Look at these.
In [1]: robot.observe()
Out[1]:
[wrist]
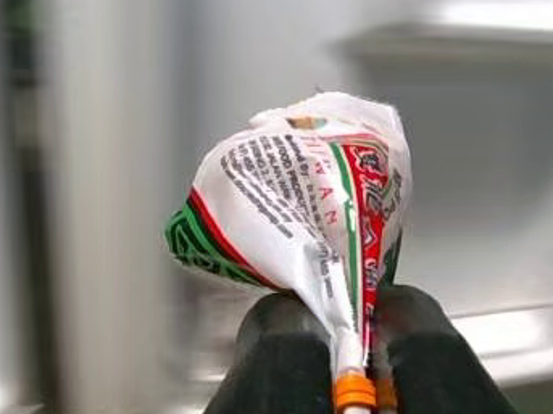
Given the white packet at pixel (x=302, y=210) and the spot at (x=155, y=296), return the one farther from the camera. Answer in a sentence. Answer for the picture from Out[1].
That would be the spot at (x=155, y=296).

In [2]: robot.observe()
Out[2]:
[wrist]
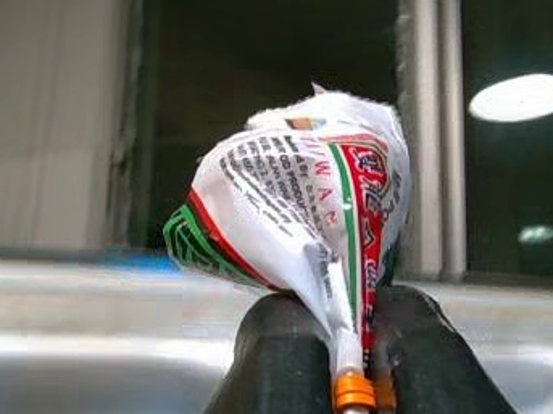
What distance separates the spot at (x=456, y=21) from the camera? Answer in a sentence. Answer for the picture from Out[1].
The camera is 15.5 in from the spot at (x=456, y=21).

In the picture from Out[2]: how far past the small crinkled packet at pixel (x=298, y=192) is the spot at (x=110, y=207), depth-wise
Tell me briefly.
Estimated 34.8 in.

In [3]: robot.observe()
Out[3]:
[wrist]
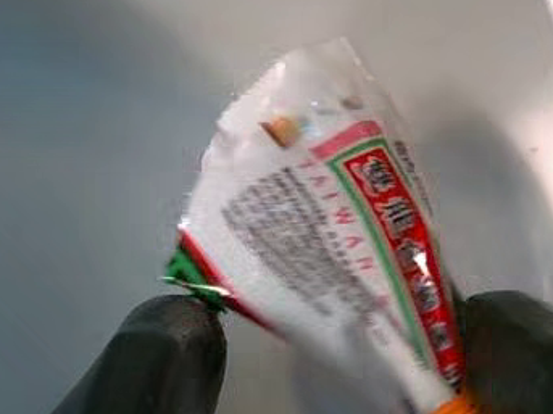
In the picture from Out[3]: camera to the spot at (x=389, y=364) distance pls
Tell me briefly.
Somewhere near 3.4 in.

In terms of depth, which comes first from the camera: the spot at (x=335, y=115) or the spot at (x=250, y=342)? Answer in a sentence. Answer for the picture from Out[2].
The spot at (x=250, y=342) is closer to the camera.

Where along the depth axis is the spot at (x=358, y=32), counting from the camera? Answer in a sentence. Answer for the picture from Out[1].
The camera is 14.7 in from the spot at (x=358, y=32).

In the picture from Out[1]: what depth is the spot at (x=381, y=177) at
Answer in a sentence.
It's roughly 3.9 in from the lens.

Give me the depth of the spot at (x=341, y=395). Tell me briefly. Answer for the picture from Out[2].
Depth: 2.8 in.

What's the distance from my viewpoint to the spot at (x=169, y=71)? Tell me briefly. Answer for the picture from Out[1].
15.0 in, roughly.

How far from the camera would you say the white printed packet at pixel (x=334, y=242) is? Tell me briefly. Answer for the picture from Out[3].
Looks like 3.7 in.

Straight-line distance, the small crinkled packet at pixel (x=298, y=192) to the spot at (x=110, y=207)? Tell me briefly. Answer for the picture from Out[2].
Looks like 36.2 in.

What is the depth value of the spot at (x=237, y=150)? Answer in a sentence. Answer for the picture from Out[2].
I'd say 4.1 in.

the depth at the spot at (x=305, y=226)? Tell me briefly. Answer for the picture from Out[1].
3.6 in, roughly.

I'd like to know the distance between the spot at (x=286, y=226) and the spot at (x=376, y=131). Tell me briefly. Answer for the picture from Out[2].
Just about 1.1 in.

